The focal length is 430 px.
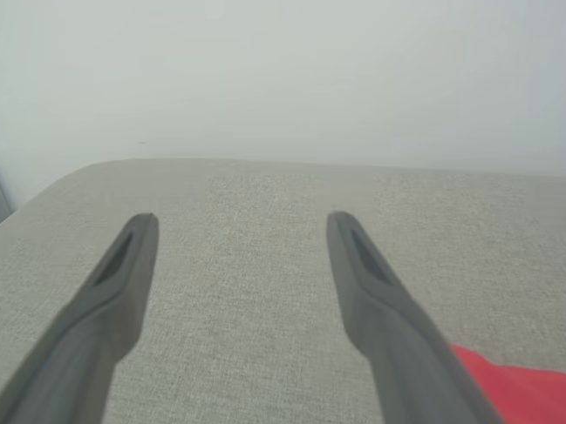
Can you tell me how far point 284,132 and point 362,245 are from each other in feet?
1.934

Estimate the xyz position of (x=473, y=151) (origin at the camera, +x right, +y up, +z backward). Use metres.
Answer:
(0.280, 0.090, -0.635)

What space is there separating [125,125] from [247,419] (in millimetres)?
605

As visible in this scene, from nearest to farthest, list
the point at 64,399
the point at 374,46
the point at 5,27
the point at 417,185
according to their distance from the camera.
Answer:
the point at 64,399 < the point at 417,185 < the point at 374,46 < the point at 5,27

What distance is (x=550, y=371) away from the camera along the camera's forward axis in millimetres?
244

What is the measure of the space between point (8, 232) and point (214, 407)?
0.301 m

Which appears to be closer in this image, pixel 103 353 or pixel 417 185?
pixel 103 353

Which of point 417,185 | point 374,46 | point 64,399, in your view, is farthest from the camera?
point 374,46

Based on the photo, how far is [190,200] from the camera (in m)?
0.421

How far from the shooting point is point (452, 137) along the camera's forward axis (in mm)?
630

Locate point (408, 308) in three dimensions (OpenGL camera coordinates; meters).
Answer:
(0.022, -0.017, -0.078)

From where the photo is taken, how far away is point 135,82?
66.7 cm

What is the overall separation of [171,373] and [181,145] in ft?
1.702

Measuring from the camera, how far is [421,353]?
71mm

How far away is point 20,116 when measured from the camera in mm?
748

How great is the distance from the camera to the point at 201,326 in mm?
282

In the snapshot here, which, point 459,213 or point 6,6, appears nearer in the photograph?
point 459,213

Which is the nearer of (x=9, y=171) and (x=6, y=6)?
(x=6, y=6)

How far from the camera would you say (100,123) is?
0.724 m

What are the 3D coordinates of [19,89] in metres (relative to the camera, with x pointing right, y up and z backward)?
(-0.464, 0.217, -0.715)

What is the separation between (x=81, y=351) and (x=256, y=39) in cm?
59.4

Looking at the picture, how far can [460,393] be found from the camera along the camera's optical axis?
64 mm

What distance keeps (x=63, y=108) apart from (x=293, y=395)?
68.2 cm
